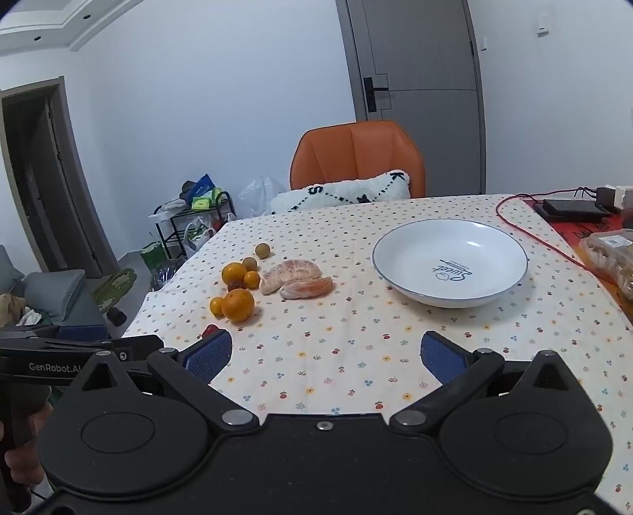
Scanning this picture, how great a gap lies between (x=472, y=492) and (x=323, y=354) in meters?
0.277

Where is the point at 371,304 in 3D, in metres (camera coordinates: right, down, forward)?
(0.056, 0.053, 0.360)

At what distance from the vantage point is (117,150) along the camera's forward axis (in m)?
2.030

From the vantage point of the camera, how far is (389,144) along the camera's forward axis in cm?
100.6

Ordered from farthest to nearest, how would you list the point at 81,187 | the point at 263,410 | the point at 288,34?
the point at 81,187 → the point at 288,34 → the point at 263,410

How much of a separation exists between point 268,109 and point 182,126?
71.5 centimetres

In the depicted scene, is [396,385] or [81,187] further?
[81,187]

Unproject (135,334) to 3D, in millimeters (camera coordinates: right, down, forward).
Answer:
(-285, 110, 368)

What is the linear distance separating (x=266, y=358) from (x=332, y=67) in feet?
6.280

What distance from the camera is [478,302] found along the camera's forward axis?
281mm

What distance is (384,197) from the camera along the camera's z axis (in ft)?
3.143

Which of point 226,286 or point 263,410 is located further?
point 226,286

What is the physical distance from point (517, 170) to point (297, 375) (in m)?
1.670

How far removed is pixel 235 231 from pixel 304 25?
1.713 m

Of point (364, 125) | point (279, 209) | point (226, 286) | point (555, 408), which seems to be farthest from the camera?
point (364, 125)

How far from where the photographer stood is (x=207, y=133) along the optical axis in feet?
6.341

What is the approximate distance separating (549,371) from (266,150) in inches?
83.80

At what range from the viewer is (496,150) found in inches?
62.48

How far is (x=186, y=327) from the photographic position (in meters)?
0.366

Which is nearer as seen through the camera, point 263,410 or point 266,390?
point 263,410

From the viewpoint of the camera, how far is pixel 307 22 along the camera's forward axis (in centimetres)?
147.8

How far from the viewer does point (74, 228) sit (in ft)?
7.076

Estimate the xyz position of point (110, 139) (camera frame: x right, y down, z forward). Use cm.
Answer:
(-193.9, -109.9, 197.6)
